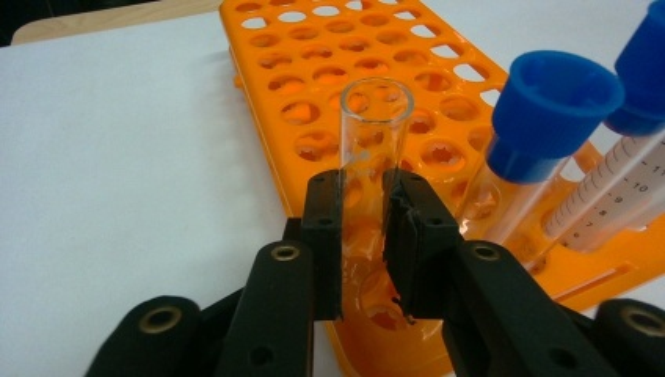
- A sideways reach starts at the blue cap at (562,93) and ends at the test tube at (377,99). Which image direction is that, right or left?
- Left.
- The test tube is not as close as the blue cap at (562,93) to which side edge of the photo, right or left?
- Right.
